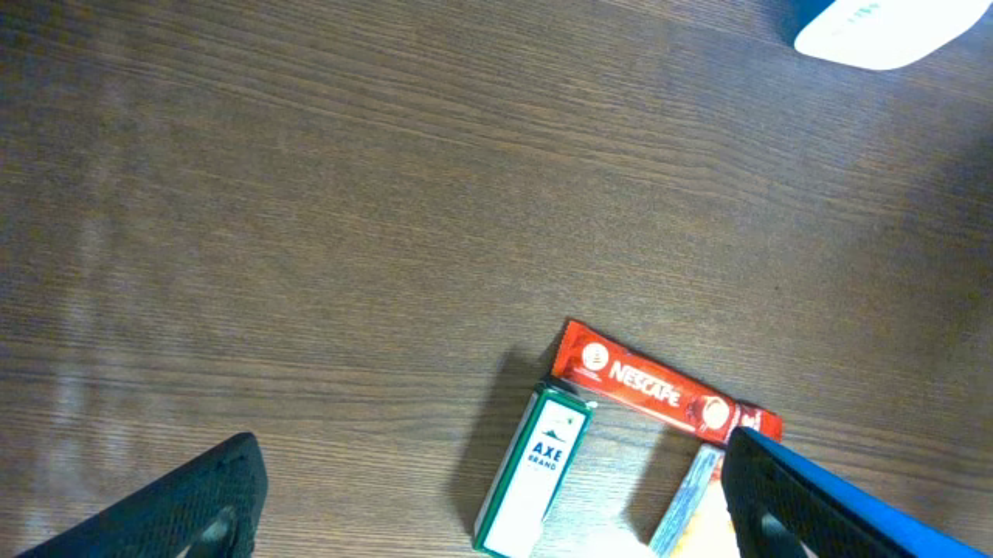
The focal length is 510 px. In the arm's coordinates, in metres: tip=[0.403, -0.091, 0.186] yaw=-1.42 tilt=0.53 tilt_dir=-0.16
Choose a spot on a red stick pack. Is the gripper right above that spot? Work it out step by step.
Red stick pack: pixel (598, 365)
Spot straight below the gripper: (435, 355)
Error right in the image ≈ 0.094 m
Error up in the image ≈ -0.006 m
Image right, in the arm's axes = (cos(yaw), sin(yaw)) = (cos(-1.42), sin(-1.42)) = (0.150, -0.989)
Image up, in the arm's axes = (-sin(yaw), cos(yaw)) = (0.989, 0.150)
Move = error right · image right + error up · image up = 0.094 · (0.150, -0.989) + (-0.006) · (0.989, 0.150) = (0.008, -0.094) m
Goal = tip + move = (0.403, -0.091) + (0.008, -0.094) = (0.411, -0.185) m
Distance to move = √(0.008² + (-0.094)²) = 0.094 m
Lined up (within 0.02 m)? 0.094 ≥ 0.02, so no
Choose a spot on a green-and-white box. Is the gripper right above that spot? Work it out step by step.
Green-and-white box: pixel (550, 433)
Spot straight below the gripper: (435, 355)
Error right in the image ≈ 0.061 m
Error up in the image ≈ -0.040 m
Image right, in the arm's axes = (cos(yaw), sin(yaw)) = (cos(-1.42), sin(-1.42)) = (0.150, -0.989)
Image up, in the arm's axes = (-sin(yaw), cos(yaw)) = (0.989, 0.150)
Move = error right · image right + error up · image up = 0.061 · (0.150, -0.989) + (-0.040) · (0.989, 0.150) = (-0.030, -0.066) m
Goal = tip + move = (0.403, -0.091) + (-0.030, -0.066) = (0.373, -0.157) m
Distance to move = √((-0.030)² + (-0.066)²) = 0.072 m
Lined up (within 0.02 m)? 0.072 ≥ 0.02, so no
